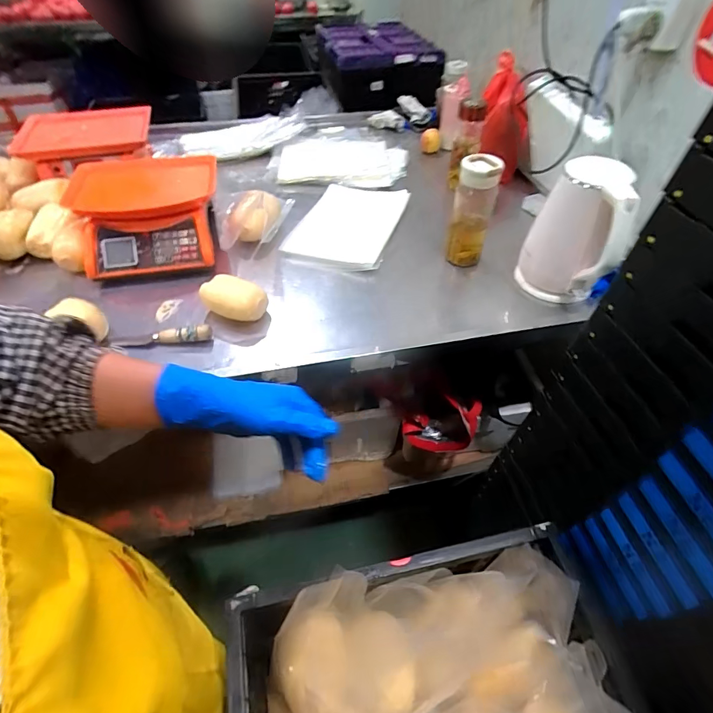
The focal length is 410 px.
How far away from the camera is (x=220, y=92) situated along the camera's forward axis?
230.2cm

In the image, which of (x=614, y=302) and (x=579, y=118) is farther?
(x=579, y=118)

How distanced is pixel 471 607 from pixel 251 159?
1.228 metres

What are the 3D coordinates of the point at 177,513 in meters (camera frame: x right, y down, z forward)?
(-0.464, 0.407, 1.064)

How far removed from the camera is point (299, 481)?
1.133 m

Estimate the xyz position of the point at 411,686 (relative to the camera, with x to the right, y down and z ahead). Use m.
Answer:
(0.057, 0.346, 0.430)

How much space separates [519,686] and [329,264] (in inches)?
28.53

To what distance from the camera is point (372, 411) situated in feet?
3.285

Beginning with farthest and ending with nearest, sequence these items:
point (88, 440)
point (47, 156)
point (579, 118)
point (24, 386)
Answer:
point (88, 440) > point (47, 156) > point (579, 118) > point (24, 386)

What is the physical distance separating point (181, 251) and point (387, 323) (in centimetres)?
44.3

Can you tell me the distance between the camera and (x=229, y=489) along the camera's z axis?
114.7 centimetres

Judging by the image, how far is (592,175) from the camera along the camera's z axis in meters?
0.644

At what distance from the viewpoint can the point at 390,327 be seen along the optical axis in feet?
2.256

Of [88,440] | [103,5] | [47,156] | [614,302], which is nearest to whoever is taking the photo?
[614,302]

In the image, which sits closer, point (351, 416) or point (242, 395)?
point (242, 395)

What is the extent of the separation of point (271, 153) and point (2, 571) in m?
1.231

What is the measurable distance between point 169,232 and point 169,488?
80.4cm

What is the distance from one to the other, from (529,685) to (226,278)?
71.8 cm

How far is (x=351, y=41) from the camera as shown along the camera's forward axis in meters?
1.507

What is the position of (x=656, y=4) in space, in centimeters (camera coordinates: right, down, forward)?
(45.9, -53.9, 62.9)

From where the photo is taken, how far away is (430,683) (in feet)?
1.412

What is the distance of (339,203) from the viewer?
3.596ft

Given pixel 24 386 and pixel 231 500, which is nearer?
pixel 24 386
